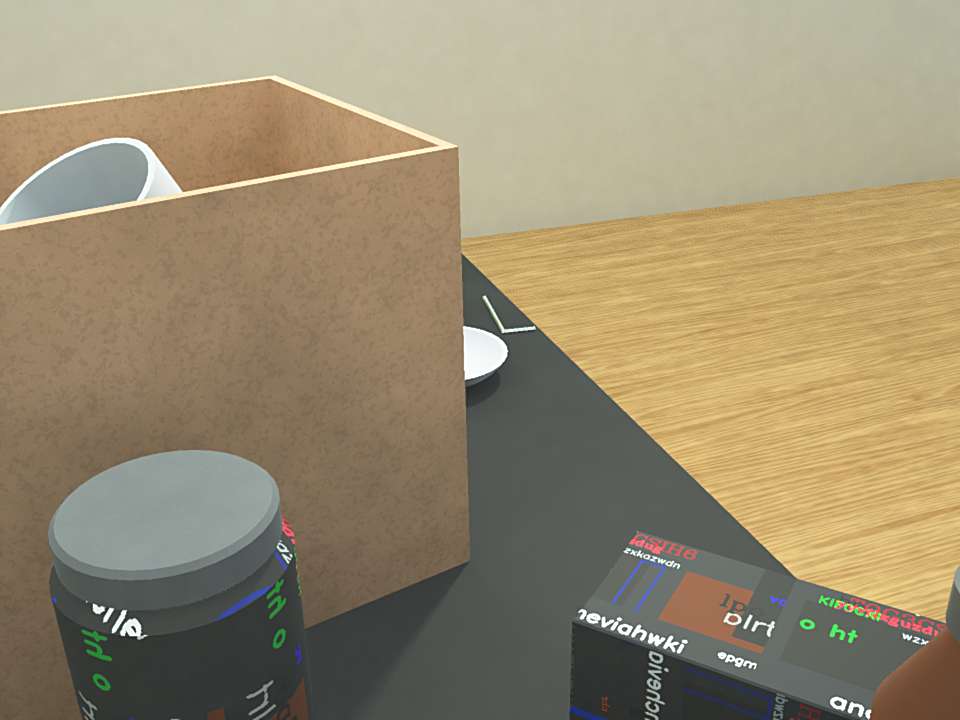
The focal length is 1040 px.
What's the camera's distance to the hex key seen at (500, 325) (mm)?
~806mm
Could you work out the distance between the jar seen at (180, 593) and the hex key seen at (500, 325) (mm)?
~521mm
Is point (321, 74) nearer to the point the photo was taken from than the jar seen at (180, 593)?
No
